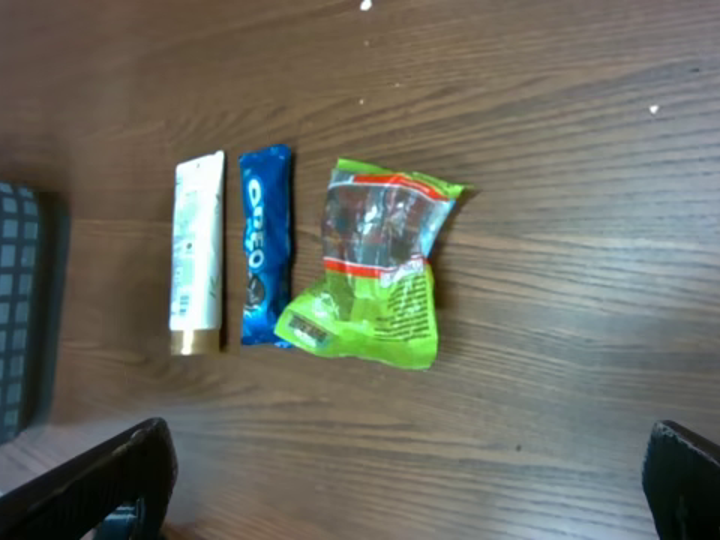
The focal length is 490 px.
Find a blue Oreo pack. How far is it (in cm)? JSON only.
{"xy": [266, 164], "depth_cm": 46.4}
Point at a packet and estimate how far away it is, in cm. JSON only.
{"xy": [362, 314], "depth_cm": 38.7}
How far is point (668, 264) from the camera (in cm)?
32.5
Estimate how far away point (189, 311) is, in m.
0.49
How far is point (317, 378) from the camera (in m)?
0.46
